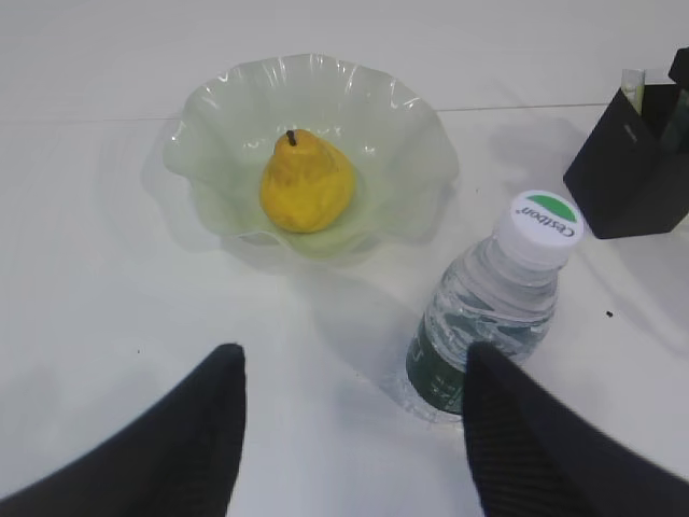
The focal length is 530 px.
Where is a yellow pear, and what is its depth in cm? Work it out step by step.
Pixel: (309, 180)
Endpoints: (285, 228), (328, 142)
Apparent size = sqrt((328 - 285)**2 + (228 - 142)**2) = 96 px
Real size ~ 7.0 cm
Distance = focal length * real size / apparent size = 530 * 7.0 / 96 = 38.6 cm
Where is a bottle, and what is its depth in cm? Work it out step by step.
Pixel: (496, 295)
Endpoints: (441, 282), (545, 334)
Apparent size = sqrt((545 - 441)**2 + (334 - 282)**2) = 116 px
Real size ~ 5.5 cm
Distance = focal length * real size / apparent size = 530 * 5.5 / 116 = 25.1 cm
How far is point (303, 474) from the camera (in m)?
0.314
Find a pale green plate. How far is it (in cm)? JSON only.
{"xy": [352, 105], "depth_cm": 46.5}
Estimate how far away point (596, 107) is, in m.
0.555
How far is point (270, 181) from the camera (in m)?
0.379
